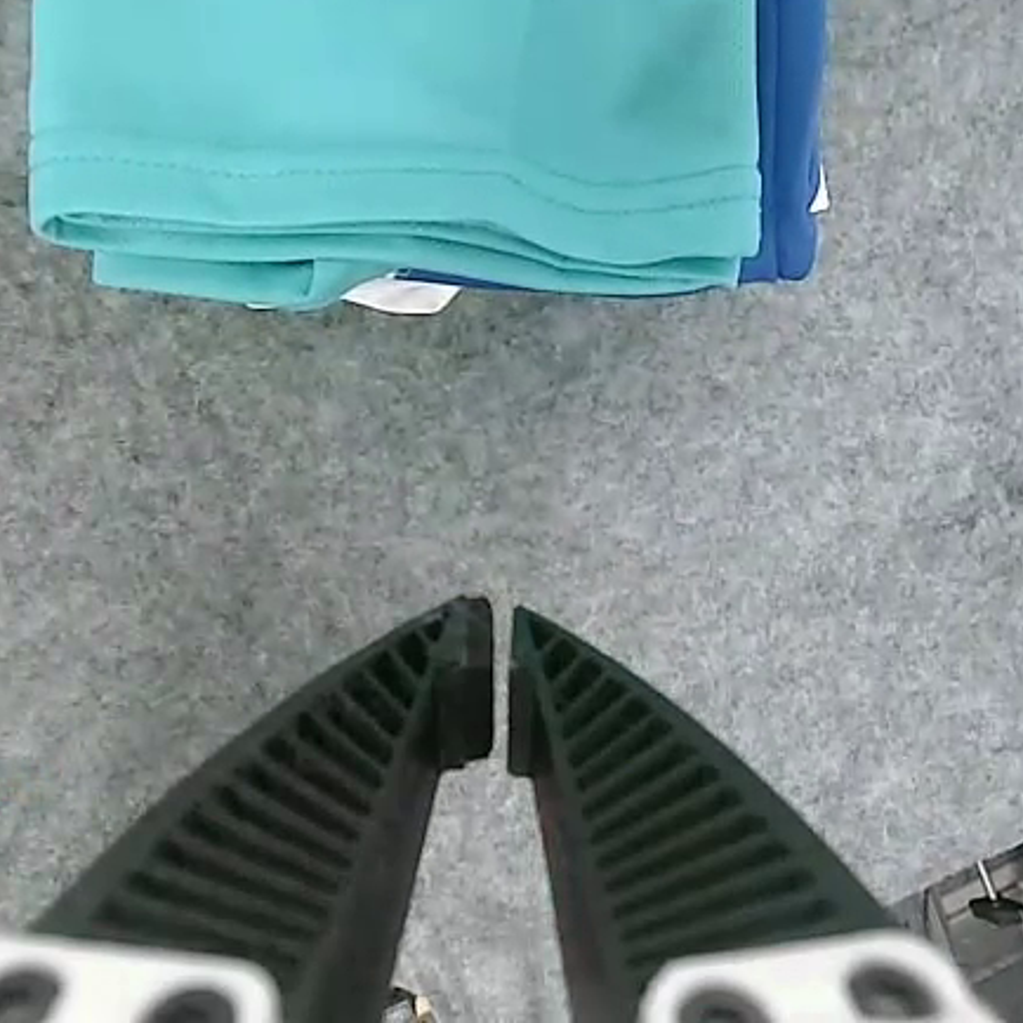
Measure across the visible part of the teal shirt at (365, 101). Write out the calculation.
Physical size ≈ 15.7 cm
Edges: (29, 101), (821, 101)
Size in pixels = 821 − 29 = 792 px
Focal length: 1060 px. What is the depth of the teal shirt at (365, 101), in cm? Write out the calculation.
Depth = focal length × physical size / size in pixels = 1060 × 15.7 / 792 = 21.0 cm
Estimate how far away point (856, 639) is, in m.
0.301
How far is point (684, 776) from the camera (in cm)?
10.3
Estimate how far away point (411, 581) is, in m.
0.276
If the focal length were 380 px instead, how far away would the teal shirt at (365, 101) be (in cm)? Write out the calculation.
Depth = focal length × physical size / size in pixels = 380 × 15.7 / 792 = 7.5 cm
